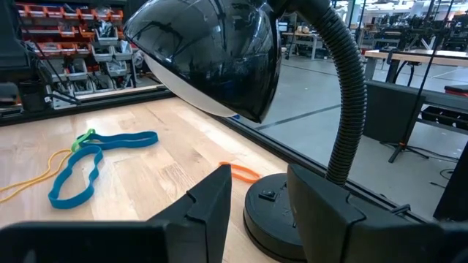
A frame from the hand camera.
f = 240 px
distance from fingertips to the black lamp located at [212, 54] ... 94 mm
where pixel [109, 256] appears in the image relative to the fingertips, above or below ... below
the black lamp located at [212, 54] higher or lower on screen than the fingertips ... higher
